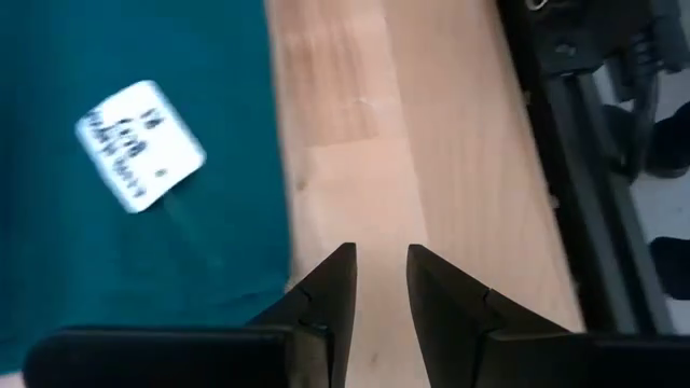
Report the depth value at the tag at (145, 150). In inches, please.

5.7 in, roughly.

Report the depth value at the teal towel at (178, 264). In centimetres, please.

13.4 cm.

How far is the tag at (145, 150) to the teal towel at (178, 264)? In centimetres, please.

My estimate is 5.0 cm.

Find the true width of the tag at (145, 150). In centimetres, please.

Close to 4.0 cm.

